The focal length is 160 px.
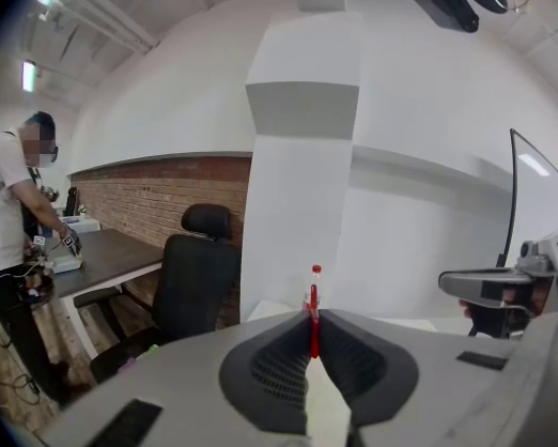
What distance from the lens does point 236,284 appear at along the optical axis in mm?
937

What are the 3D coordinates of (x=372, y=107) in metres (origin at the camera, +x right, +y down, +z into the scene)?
(0.369, -0.494, 0.522)

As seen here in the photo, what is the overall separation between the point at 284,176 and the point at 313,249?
12.07 inches

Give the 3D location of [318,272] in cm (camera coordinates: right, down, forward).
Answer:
(13.3, 17.0, 53.1)

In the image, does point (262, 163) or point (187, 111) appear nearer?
point (262, 163)

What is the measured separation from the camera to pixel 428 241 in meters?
0.613

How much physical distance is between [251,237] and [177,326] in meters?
0.622

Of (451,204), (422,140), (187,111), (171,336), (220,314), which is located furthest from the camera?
(220,314)

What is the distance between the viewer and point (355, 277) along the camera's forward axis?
0.732m

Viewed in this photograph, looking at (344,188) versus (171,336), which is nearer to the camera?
(344,188)

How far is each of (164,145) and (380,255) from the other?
1.380 meters

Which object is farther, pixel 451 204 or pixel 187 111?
pixel 187 111

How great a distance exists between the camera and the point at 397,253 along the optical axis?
66.6cm

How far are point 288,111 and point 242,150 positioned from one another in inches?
11.46

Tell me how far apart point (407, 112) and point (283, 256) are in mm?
818

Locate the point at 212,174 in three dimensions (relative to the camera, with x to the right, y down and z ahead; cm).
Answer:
(-40.1, -28.9, 93.2)

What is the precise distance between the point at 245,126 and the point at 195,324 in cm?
97.7

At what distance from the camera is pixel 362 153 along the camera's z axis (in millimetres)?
622

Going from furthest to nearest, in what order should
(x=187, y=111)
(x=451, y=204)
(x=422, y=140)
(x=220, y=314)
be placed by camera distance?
(x=220, y=314) → (x=187, y=111) → (x=451, y=204) → (x=422, y=140)

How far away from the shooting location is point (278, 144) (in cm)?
62.2

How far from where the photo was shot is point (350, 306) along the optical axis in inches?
29.45

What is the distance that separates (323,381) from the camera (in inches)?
11.63

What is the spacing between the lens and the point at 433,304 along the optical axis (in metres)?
0.609
